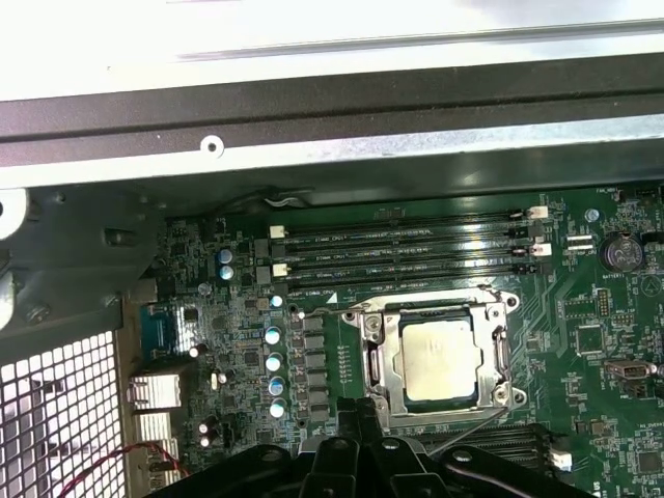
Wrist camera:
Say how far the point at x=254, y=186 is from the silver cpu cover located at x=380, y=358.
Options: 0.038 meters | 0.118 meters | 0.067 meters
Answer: 0.118 meters
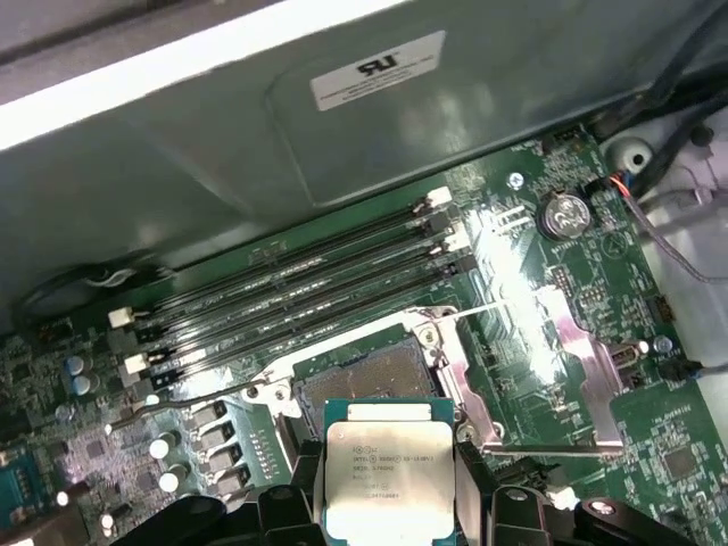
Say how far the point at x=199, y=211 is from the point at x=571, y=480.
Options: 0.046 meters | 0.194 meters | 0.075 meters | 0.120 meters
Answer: 0.194 meters
